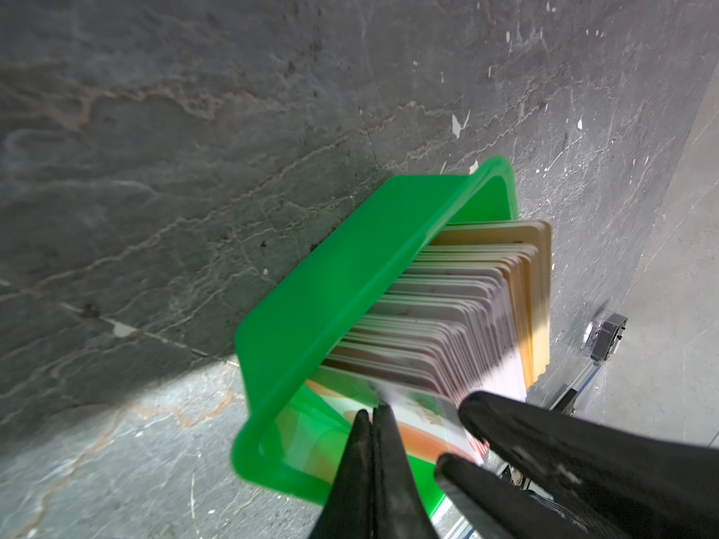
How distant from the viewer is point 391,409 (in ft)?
0.304

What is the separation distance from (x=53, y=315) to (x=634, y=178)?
1.438 ft

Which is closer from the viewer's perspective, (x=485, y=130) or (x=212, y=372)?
(x=212, y=372)

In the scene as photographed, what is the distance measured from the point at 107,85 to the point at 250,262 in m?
0.048

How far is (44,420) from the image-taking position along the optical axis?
7.7 cm

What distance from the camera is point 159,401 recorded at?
0.091m

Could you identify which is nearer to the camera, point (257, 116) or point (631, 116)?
point (257, 116)

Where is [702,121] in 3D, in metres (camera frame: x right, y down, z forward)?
(0.505, -0.203, 0.407)

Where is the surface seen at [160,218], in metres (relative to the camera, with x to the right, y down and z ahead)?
(-0.048, -0.012, 0.074)

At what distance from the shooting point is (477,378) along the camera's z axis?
0.309ft

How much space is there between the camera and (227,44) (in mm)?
69

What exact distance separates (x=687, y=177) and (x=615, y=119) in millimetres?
385

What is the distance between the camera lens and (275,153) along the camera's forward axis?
3.31 inches

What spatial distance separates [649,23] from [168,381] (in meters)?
0.343

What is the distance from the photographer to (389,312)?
0.087 m

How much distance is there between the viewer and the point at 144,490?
9.9 centimetres

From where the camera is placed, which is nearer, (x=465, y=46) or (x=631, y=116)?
(x=465, y=46)

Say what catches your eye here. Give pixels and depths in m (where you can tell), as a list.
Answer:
- small green tray (326, 299)
- credit cards (448, 308): 0.078 m
